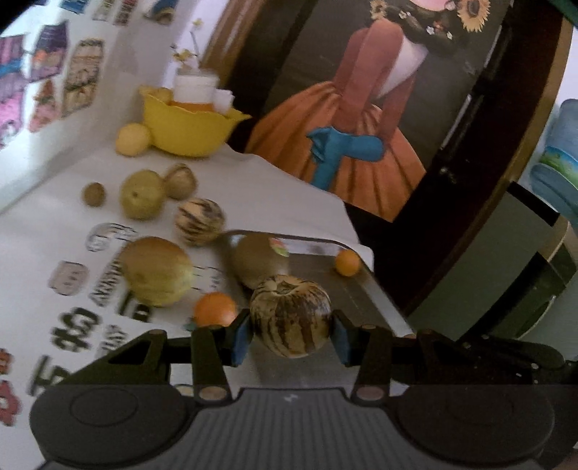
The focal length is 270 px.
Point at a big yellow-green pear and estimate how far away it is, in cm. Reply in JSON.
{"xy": [155, 277], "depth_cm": 16.8}
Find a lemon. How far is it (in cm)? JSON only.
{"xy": [133, 139], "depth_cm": 34.1}
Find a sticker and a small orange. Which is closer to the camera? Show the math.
Sticker: at (279, 246), depth ≈ 25.2 cm
Small orange: at (348, 263), depth ≈ 33.1 cm
Compare the depths: 25.2 < 33.1
Closer: sticker
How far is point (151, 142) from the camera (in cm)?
39.2
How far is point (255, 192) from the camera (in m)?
0.44
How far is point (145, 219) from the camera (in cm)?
26.9
